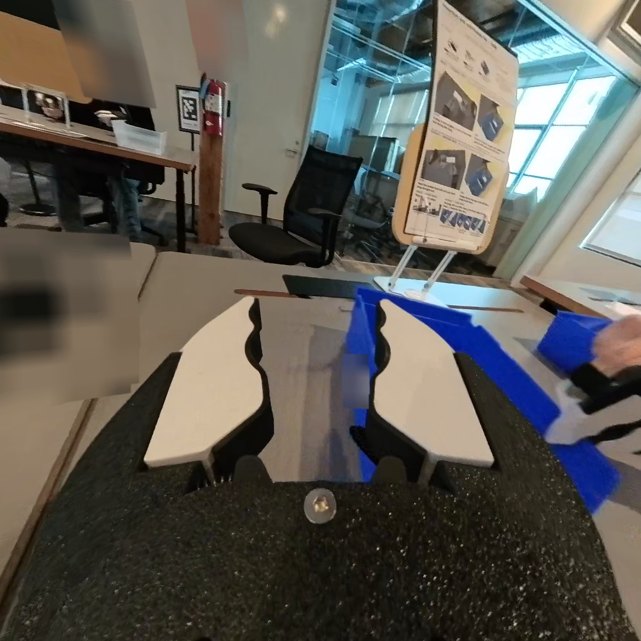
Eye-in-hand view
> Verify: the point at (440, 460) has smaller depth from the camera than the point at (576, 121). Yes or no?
Yes.
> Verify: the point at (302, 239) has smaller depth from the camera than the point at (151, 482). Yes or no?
No.
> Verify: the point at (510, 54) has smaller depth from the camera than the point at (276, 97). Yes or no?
Yes.
